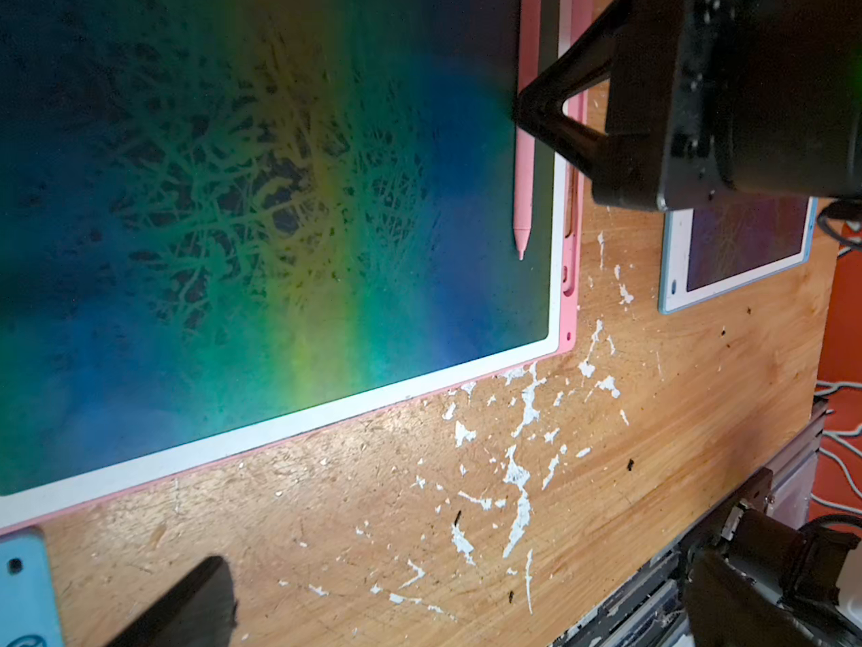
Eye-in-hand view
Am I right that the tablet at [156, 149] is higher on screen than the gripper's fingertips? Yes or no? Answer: Yes.
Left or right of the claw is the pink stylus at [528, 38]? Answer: Going by the photo, right.
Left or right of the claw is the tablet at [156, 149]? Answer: Going by the photo, left.
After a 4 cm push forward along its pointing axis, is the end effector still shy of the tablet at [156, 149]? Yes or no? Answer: Yes.
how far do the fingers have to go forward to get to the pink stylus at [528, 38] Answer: 0.19 m more.
